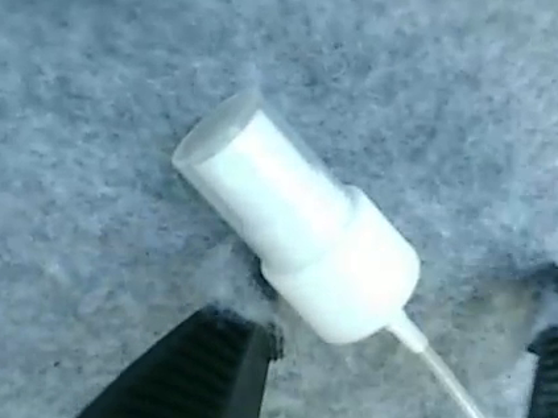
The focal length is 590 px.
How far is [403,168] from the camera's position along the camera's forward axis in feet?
0.34

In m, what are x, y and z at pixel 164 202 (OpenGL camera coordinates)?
(-0.021, 0.001, -0.112)

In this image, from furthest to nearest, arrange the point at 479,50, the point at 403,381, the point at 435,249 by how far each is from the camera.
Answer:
the point at 403,381 > the point at 435,249 > the point at 479,50

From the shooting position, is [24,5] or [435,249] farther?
[435,249]

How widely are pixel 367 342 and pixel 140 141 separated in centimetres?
6.3

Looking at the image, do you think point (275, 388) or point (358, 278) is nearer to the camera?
point (358, 278)

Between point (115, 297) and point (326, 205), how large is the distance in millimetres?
54

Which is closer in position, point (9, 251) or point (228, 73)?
point (228, 73)

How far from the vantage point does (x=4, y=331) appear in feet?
0.43

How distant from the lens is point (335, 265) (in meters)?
0.10

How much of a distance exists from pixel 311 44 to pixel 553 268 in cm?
6.5

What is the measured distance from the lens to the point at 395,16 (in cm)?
9.1

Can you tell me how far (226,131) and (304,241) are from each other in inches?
0.85

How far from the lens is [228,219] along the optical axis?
3.98 inches

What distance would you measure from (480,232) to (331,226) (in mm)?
33

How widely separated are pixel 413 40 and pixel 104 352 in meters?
0.09

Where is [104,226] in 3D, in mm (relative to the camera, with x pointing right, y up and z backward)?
(-33, -3, -116)

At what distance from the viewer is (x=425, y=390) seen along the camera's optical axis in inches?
5.34

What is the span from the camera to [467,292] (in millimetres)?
119

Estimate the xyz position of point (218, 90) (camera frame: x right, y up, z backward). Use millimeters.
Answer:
(-10, 20, -99)

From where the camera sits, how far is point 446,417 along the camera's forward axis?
14.0 centimetres

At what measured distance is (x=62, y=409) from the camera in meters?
0.14

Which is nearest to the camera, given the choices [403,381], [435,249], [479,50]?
[479,50]
